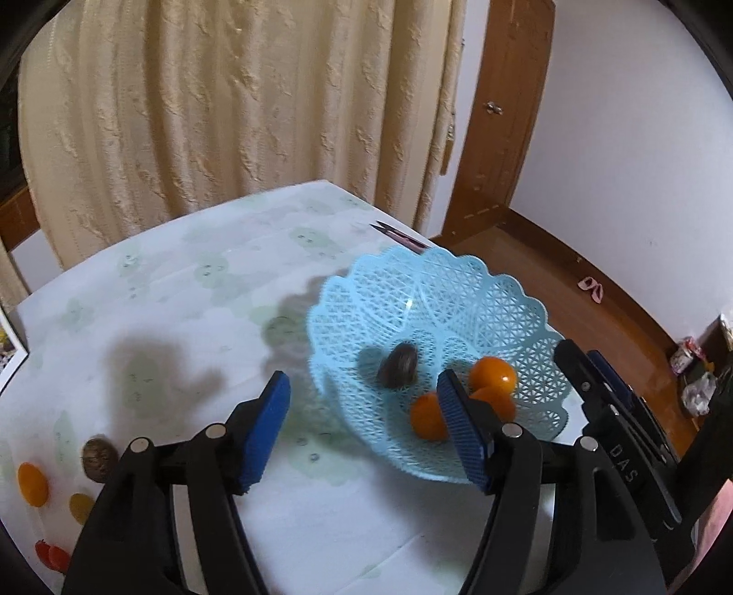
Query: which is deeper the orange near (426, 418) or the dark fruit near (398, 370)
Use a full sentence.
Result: Of the orange near (426, 418) and the dark fruit near (398, 370), the more distant from the viewpoint is the dark fruit.
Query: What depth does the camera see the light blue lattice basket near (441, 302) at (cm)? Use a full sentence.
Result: From the lens, the light blue lattice basket near (441, 302) is about 27.1 centimetres away.
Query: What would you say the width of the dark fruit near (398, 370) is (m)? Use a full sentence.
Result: From the image, the width of the dark fruit near (398, 370) is estimated at 0.027 metres.
